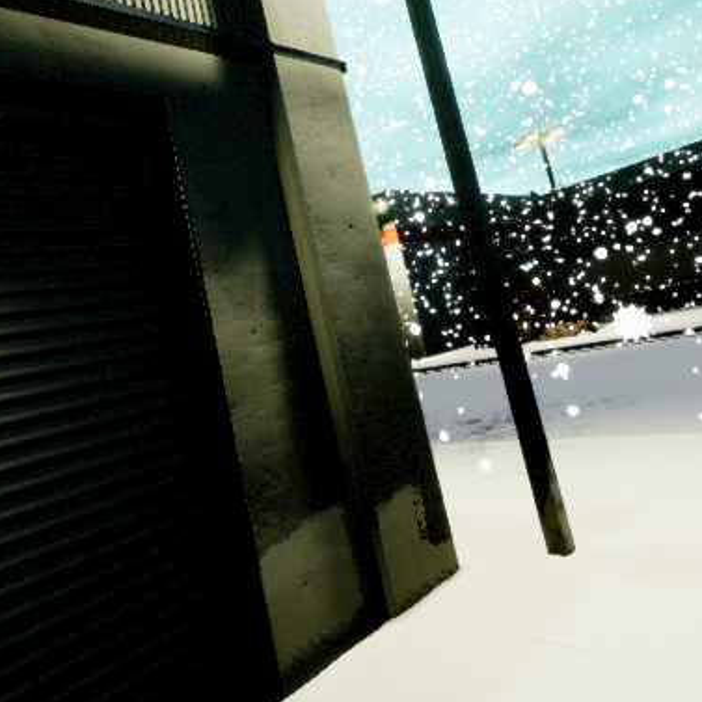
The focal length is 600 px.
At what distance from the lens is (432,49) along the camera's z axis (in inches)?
216

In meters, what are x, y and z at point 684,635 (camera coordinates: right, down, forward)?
(2.02, 1.68, 4.14)

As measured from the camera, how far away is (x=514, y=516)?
686 cm

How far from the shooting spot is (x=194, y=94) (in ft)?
14.9

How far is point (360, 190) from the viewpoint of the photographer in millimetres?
5564

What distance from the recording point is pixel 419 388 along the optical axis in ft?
79.0

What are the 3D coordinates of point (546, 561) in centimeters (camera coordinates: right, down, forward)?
(164, 173, 560)

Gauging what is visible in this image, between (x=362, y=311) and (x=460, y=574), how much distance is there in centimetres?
245

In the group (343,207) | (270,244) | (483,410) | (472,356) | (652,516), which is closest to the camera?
(270,244)

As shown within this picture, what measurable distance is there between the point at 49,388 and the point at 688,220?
41035 mm

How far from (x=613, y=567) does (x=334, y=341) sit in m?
2.85

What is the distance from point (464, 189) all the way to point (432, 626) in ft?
12.0

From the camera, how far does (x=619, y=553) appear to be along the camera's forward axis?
5479mm

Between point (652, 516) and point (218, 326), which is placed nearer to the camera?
point (218, 326)

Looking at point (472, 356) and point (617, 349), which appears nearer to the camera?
point (617, 349)

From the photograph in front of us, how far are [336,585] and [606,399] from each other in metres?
10.5

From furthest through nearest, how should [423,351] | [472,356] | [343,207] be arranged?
[423,351] > [472,356] > [343,207]

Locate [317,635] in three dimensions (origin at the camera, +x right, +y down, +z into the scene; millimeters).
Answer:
(-276, 2046, 4781)

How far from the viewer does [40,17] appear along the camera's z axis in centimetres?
368

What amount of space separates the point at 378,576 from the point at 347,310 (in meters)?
2.15

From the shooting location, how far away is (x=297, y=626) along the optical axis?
4.65m

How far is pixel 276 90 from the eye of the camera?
4.99 metres

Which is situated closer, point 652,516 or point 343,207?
point 343,207
